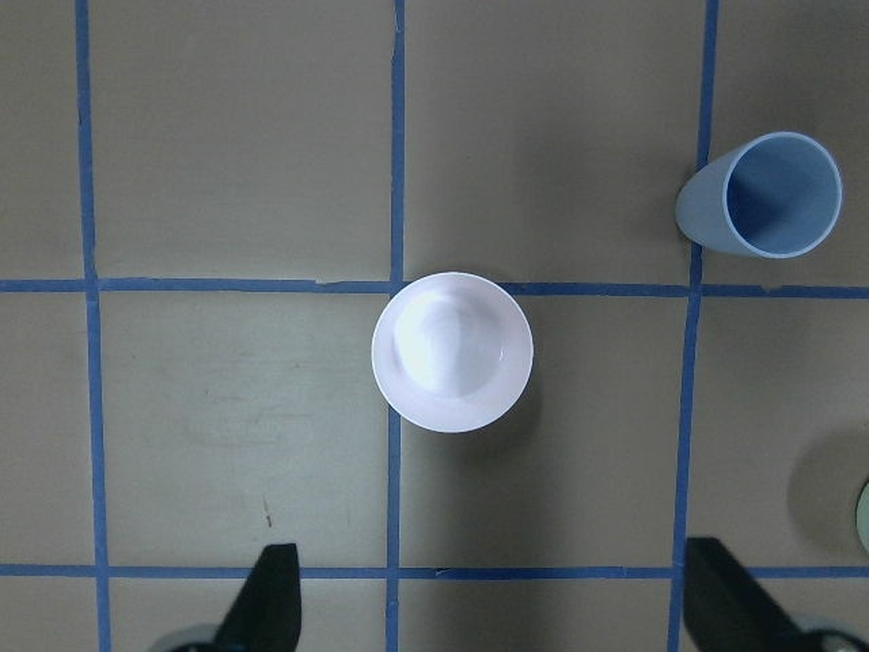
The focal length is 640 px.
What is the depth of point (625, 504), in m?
0.527
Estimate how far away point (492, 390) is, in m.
0.490
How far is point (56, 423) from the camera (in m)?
0.509
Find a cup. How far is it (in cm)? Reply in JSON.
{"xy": [765, 200], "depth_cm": 46.5}
